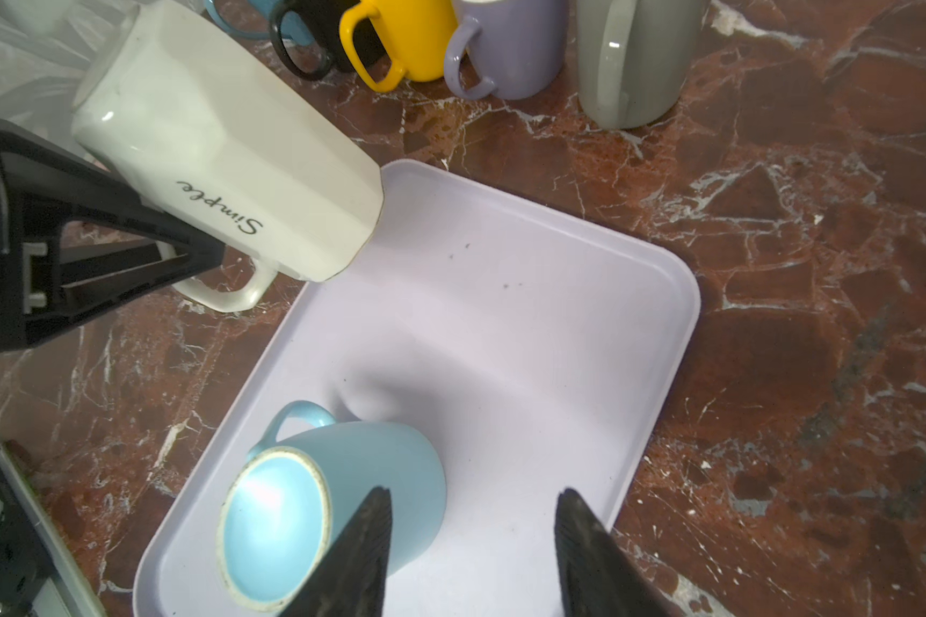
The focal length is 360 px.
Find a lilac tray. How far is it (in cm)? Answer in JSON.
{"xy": [500, 327], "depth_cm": 25.8}
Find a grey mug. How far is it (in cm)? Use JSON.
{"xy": [640, 11], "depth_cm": 19.7}
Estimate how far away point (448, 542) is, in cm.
22.6
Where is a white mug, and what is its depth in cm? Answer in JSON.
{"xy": [210, 137], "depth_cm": 14.3}
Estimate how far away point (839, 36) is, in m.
0.254
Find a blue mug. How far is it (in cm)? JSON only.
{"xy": [300, 488], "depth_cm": 15.5}
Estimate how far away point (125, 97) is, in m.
0.129
